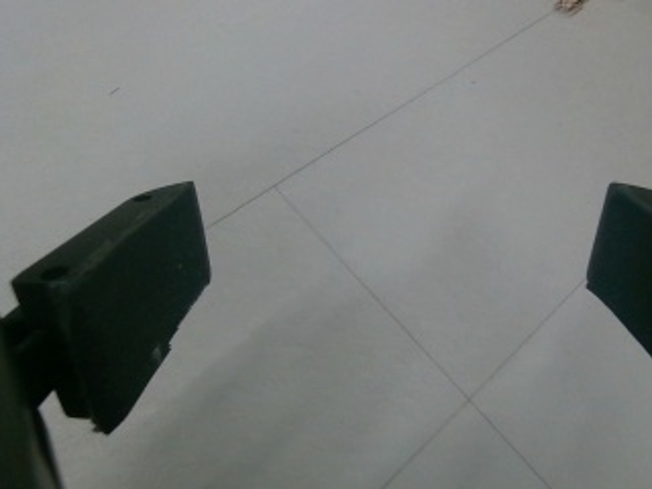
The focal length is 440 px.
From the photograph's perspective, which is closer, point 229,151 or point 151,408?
point 151,408

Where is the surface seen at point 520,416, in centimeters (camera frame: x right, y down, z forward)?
(5.5, 4.9, 12.0)

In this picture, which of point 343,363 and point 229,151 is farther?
point 229,151

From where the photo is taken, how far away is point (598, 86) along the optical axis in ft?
0.58

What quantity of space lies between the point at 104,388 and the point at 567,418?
0.12 m

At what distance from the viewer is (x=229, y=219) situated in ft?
0.49

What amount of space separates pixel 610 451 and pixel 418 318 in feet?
0.21

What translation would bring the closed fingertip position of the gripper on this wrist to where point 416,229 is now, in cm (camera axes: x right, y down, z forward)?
(1.6, -0.1, 4.1)

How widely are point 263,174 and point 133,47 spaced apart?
0.08m

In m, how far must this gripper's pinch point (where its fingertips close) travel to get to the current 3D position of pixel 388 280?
0.04

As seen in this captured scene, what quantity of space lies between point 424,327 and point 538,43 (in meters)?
0.14

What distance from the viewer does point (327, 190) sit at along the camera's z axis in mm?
155

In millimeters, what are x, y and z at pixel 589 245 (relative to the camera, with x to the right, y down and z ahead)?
(91, 0, 144)

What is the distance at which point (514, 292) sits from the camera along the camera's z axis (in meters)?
0.14

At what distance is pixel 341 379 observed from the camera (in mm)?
126

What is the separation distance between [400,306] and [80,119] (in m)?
0.13

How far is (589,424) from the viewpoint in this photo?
0.391ft

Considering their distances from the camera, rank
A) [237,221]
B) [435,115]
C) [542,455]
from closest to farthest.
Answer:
[542,455] → [237,221] → [435,115]

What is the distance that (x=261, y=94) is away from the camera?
0.17 meters

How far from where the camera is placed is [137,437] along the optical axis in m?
0.12

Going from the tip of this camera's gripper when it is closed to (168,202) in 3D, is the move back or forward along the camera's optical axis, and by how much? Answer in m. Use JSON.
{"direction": "back", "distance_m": 0.023}

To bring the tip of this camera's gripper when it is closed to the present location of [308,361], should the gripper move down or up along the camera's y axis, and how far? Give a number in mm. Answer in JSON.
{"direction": "down", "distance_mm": 38}

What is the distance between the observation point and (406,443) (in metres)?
0.12

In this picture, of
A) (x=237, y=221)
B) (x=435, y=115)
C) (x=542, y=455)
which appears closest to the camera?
(x=542, y=455)

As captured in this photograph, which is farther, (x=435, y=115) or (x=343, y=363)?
(x=435, y=115)

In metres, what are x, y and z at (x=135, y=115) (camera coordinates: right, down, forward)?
(-0.069, -0.048, 0.169)

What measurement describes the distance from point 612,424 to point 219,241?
0.427 ft
